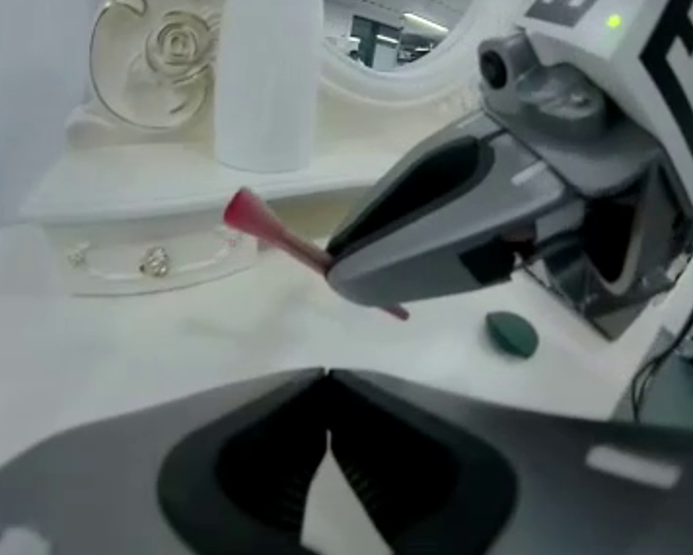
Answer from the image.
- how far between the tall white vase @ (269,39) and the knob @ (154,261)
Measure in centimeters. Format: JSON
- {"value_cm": 19.0}
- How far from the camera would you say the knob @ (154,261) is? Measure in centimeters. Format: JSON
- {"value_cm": 19.6}
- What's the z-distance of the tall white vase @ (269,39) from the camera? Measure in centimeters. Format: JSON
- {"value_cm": 16.5}
